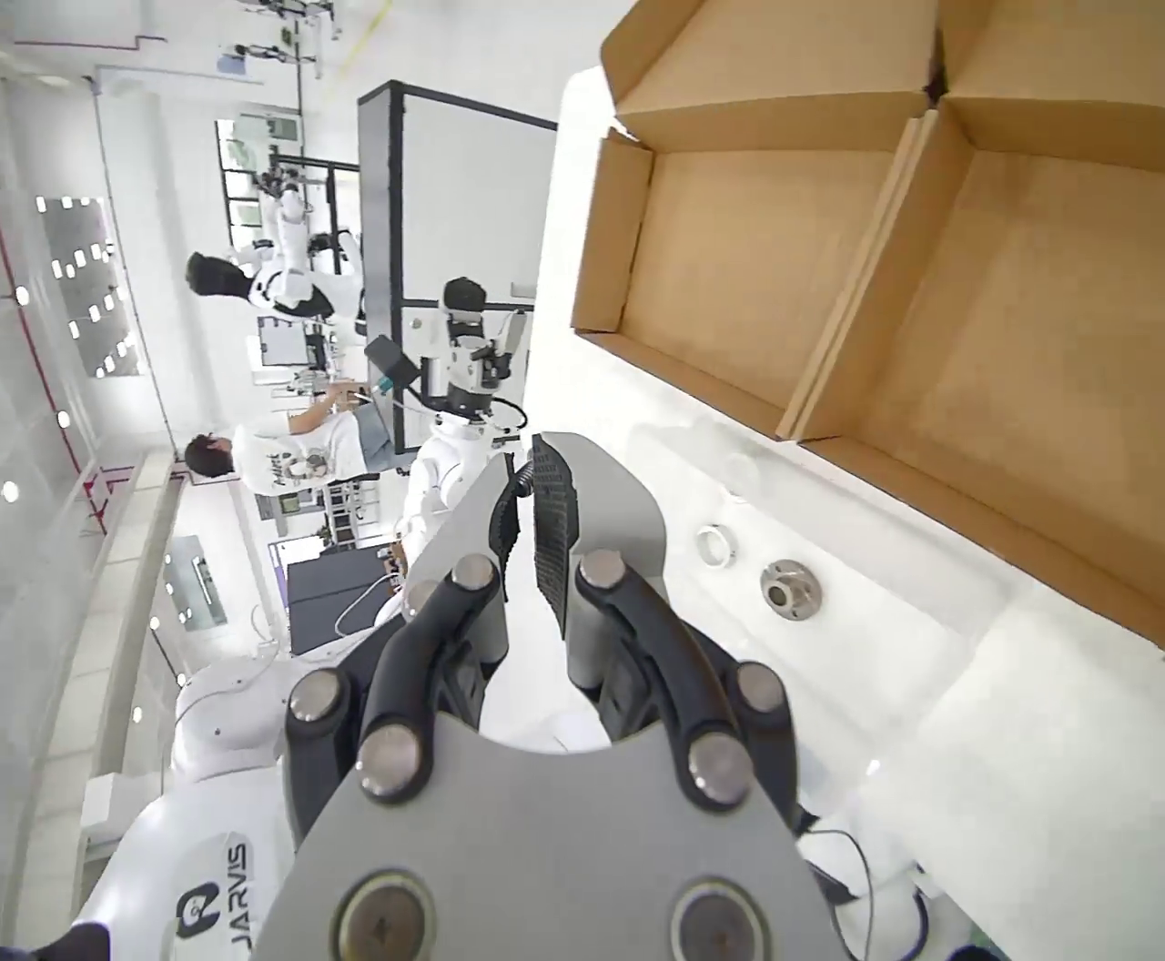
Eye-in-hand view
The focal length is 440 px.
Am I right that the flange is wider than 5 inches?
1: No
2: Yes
1

